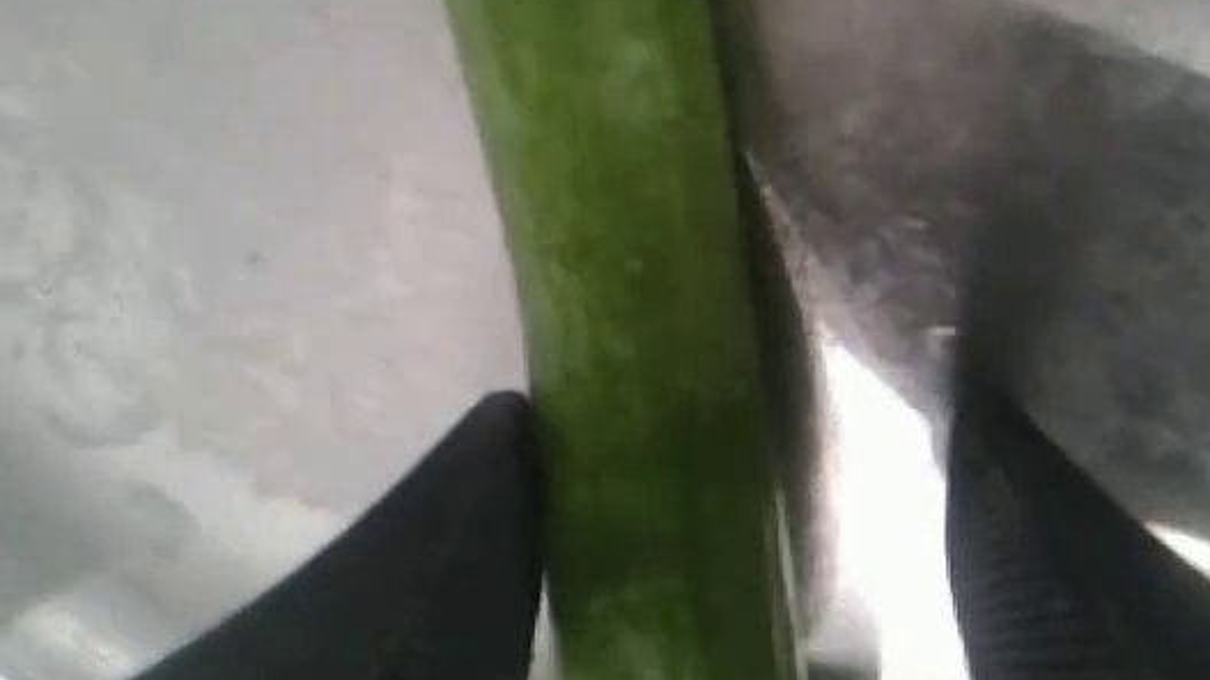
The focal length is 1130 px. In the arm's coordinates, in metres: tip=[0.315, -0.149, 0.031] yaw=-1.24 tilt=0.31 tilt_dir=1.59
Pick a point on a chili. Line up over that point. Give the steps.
Chili: at (602, 228)
Where the gripper would land: (745, 475)
Error right in the picture ≈ -0.010 m
Error up in the picture ≈ 0.031 m
Picture right, in the arm's axes = (cos(yaw), sin(yaw)) = (cos(-1.24), sin(-1.24)) = (0.325, -0.946)
Picture up, in the arm's axes = (-sin(yaw), cos(yaw)) = (0.946, 0.325)
Move = error right × picture right + error up × picture up = -0.010 × (0.325, -0.946) + 0.031 × (0.946, 0.325) = (0.026, 0.020) m
Target = tip + move = (0.315, -0.149) + (0.026, 0.020) = (0.341, -0.129) m
Distance to move = √(0.026² + 0.020²) = 0.033 m
Lined up before moving (within 0.02 m)? 0.033 ≥ 0.02, so no
